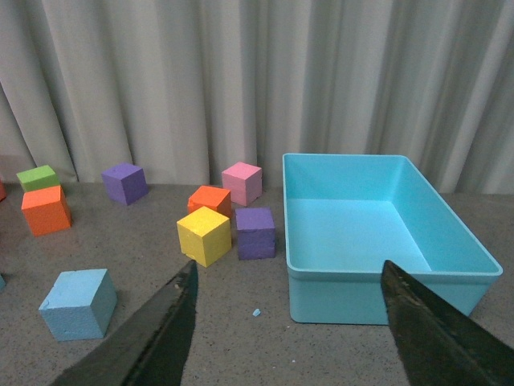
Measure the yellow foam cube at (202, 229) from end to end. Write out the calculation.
Actual size ≈ 8.3 cm
Edge pixels: (192, 213), (219, 258)
Size in pixels = √((219 - 192)² + (258 - 213)²) = 52 px
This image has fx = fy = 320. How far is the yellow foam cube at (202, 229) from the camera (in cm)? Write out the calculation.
Depth = focal length · actual size / size in pixels = 320 · 8.3 / 52 = 51.1 cm
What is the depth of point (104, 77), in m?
0.61
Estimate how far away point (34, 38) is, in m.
0.61
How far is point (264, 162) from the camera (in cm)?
75.6
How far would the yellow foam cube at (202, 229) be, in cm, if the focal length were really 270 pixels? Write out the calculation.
Depth = focal length · actual size / size in pixels = 270 · 8.3 / 52 = 43.1 cm
